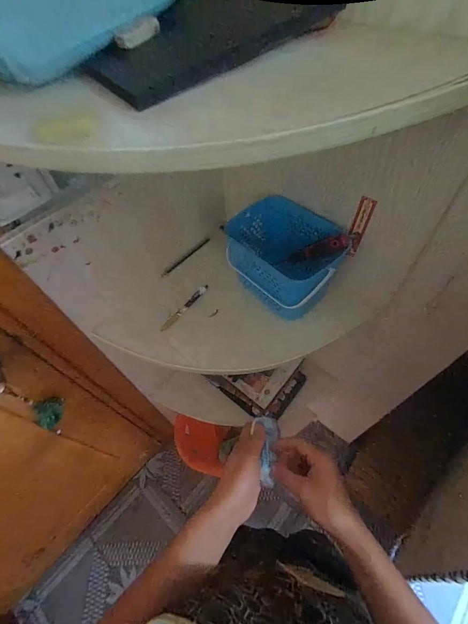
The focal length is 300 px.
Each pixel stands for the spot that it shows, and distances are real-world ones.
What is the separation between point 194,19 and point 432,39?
240 millimetres

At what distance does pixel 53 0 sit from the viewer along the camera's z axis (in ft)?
0.917

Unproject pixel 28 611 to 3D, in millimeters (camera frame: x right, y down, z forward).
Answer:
(-675, 982, 979)

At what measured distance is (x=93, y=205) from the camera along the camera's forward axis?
19.04 inches

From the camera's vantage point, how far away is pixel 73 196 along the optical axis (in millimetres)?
464

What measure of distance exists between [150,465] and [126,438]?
0.226 m

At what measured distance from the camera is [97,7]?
11.45 inches

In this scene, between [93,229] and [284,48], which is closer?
[284,48]

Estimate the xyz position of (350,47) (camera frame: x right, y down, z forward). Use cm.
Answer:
(11.8, -26.8, 30.3)

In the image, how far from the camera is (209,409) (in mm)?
886

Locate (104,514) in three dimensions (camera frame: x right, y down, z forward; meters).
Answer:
(-0.501, 0.782, 1.154)

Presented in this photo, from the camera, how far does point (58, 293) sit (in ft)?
1.727

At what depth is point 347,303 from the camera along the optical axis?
64.8 cm

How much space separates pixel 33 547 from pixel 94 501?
0.657 ft

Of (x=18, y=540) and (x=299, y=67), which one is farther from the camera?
(x=18, y=540)

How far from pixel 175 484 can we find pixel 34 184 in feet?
4.049

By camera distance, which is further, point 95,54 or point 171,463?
point 171,463

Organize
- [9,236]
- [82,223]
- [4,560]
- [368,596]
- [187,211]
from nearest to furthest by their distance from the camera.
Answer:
1. [368,596]
2. [9,236]
3. [82,223]
4. [187,211]
5. [4,560]

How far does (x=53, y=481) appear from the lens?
37.77 inches

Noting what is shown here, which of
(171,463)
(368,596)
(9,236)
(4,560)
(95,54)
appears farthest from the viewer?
(171,463)

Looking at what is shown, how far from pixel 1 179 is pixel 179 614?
20.28 inches

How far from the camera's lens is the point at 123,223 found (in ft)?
1.790

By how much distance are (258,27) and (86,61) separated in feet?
0.555
